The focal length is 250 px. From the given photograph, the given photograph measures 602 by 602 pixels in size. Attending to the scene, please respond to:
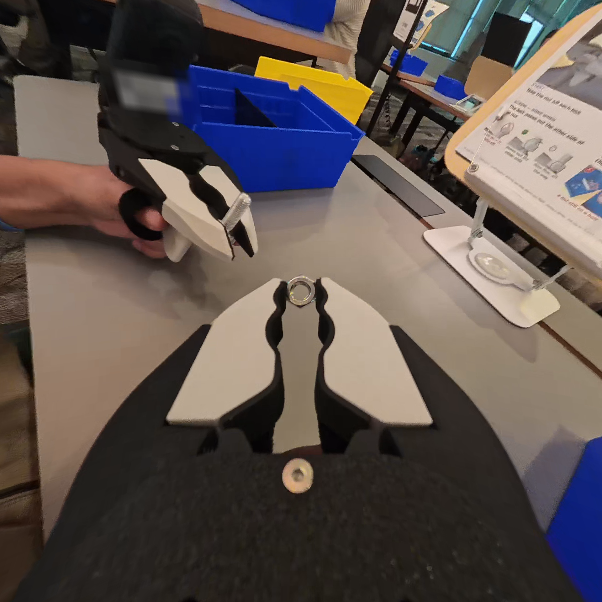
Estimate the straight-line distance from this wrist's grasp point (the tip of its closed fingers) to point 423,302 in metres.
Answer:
0.277

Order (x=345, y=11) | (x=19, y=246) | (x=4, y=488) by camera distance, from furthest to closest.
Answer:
(x=19, y=246) → (x=345, y=11) → (x=4, y=488)

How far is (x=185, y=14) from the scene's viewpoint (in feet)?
0.520

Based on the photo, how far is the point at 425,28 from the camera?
249.0cm

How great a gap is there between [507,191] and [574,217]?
0.249ft

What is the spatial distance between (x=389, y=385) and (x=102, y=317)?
25.8 centimetres

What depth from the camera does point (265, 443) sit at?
0.660ft

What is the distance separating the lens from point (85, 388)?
7.59 inches

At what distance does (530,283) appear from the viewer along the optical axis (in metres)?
0.459

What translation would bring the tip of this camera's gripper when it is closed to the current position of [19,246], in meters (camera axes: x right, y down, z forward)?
(-1.172, -0.218, 0.908)

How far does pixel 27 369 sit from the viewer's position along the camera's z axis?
277 mm

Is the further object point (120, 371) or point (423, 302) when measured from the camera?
point (423, 302)

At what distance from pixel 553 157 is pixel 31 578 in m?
0.503

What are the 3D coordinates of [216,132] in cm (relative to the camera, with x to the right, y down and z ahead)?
(-10.3, -20.4, 30.5)

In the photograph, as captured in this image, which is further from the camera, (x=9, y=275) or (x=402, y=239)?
(x=9, y=275)

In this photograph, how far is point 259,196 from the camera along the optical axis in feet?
1.357

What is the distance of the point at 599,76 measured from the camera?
297 millimetres

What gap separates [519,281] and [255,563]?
576 mm

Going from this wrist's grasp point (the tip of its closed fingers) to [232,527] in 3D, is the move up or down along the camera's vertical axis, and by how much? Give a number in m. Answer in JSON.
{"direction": "down", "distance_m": 0.048}

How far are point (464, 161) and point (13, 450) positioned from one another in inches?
24.32

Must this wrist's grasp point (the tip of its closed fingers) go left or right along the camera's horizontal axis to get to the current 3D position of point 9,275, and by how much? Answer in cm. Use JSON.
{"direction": "left", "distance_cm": 111.8}

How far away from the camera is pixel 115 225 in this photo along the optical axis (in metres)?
0.242

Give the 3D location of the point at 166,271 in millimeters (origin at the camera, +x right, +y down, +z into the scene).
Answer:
(-147, -33, 278)

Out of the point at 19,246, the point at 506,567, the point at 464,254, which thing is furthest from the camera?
the point at 19,246

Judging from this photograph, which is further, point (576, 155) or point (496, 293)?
point (496, 293)

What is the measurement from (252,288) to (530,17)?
25.405 feet

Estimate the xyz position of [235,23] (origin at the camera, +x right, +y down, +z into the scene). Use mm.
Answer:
(-145, -614, 558)
